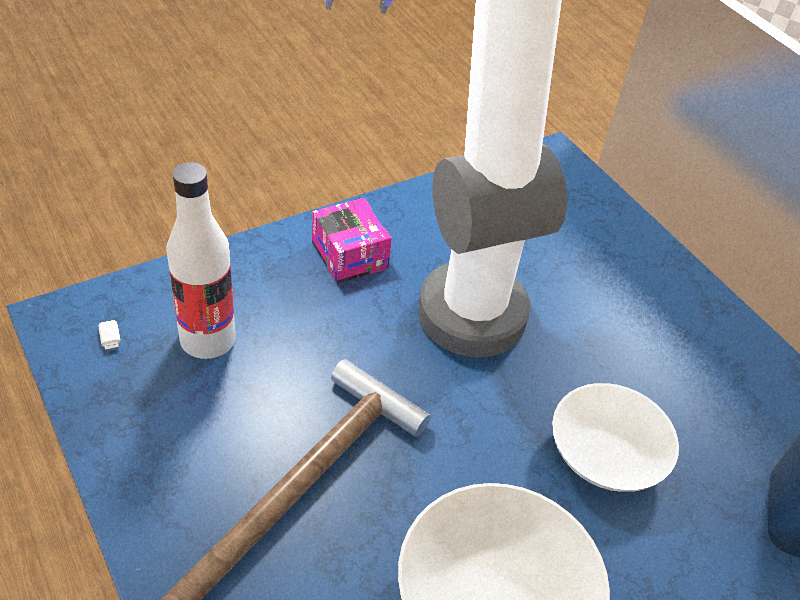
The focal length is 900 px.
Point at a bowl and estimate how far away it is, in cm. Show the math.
Pixel: (615, 437)
Edge pixels: (556, 408), (673, 467)
Size in the image = √((673 - 556)² + (467 - 408)²) = 131 px
True size ≈ 12.7 cm
Depth = focal length × true size / size in the image = 900 × 12.7 / 131 = 87.3 cm
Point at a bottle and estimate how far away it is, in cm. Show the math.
Pixel: (200, 269)
Edge pixels: (169, 264), (229, 256)
Size in the image = √((229 - 169)² + (264 - 256)²) = 61 px
True size ≈ 5.8 cm
Depth = focal length × true size / size in the image = 900 × 5.8 / 61 = 85.6 cm
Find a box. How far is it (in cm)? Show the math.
Pixel: (351, 240)
Edge pixels: (341, 204), (362, 275)
Size in the image = √((362 - 341)² + (275 - 204)²) = 74 px
True size ≈ 8.9 cm
Depth = focal length × true size / size in the image = 900 × 8.9 / 74 = 108.2 cm
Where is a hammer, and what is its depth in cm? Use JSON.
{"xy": [303, 475], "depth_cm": 84.6}
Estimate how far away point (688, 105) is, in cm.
121.4
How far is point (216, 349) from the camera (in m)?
0.953
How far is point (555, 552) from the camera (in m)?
0.822
